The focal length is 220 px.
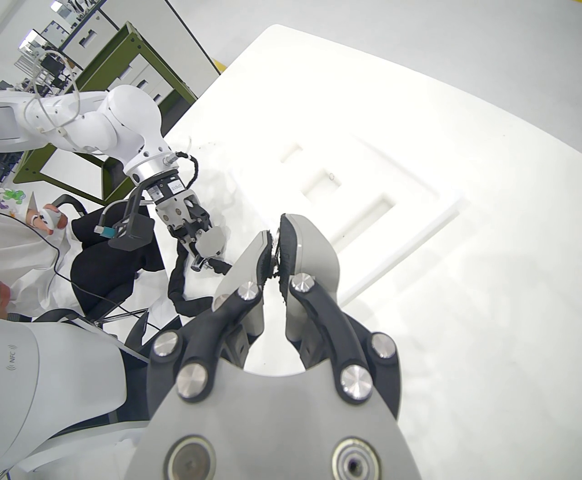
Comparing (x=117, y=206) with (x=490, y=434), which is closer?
(x=490, y=434)

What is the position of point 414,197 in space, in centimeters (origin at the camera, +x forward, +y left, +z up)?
(25.5, -15.8, 4.2)

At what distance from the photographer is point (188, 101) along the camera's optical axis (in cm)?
90.1

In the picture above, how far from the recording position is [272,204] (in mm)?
349

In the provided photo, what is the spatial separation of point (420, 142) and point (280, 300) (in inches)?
12.30

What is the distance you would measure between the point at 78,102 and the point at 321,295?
0.420 m

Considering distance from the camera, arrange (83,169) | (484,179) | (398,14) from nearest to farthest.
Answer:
(484,179)
(398,14)
(83,169)

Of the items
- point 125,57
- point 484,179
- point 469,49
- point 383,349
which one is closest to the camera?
point 383,349

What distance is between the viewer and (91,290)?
2.300 feet

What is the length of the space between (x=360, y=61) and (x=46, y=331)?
0.754 metres

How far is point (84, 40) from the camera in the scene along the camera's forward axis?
1.086 m

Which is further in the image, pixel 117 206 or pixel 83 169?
pixel 83 169

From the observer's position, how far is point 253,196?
37.2cm

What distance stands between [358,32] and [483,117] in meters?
1.577

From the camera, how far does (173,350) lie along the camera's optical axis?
0.224ft

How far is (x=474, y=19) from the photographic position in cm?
99.1

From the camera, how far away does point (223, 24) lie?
232.8 centimetres

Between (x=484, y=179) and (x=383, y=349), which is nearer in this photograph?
(x=383, y=349)

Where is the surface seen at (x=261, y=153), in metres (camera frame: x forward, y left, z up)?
(0.399, 0.041, 0.144)

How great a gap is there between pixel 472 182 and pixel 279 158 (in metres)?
0.282

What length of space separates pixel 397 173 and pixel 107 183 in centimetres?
125.4

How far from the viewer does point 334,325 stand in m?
0.073

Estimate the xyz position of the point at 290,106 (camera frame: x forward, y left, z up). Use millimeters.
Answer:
(448, -15, 265)
